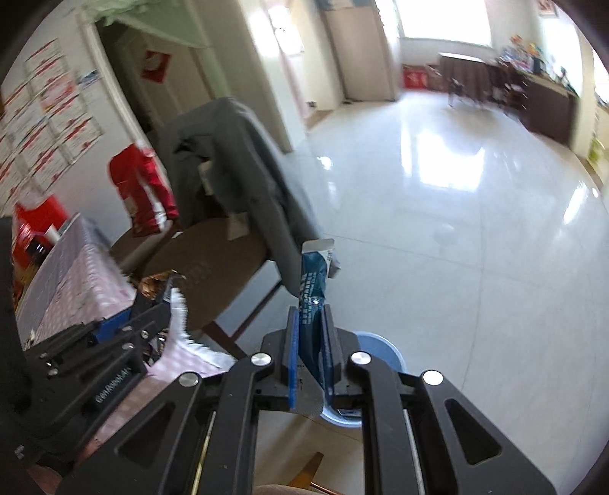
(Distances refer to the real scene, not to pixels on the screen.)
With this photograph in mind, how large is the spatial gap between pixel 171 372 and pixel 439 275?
0.972m

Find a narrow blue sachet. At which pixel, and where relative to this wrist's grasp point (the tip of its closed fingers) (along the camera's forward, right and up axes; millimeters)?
(314, 277), offset (6, 4, 24)

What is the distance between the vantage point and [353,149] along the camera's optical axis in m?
1.736

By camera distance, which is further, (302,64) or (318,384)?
(302,64)

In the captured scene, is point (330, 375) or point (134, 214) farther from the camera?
point (134, 214)

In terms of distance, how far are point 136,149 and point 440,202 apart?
1.504 metres

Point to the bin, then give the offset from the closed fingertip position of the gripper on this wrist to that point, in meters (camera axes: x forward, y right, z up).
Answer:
(380, 345), offset (0.411, 0.188, -0.190)

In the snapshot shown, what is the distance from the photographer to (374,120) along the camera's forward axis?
6.802 feet

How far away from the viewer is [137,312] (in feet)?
0.495

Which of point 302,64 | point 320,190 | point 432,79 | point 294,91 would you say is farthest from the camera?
point 432,79

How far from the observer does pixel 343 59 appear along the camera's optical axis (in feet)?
7.320

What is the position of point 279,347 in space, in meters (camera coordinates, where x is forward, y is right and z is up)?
(0.088, -0.011, -0.037)

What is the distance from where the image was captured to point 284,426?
65.8 cm

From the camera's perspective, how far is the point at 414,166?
4.584 ft

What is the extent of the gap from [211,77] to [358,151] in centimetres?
145.5

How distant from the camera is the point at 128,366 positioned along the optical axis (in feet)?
0.252

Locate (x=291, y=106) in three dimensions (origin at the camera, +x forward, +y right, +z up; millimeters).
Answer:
(1802, -129, 1340)

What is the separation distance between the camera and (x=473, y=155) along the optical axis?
1344mm

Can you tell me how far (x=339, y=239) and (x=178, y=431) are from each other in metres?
1.128
